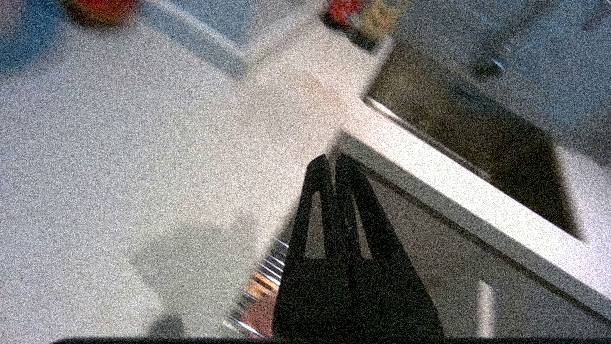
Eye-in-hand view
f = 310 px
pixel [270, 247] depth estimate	12 inches
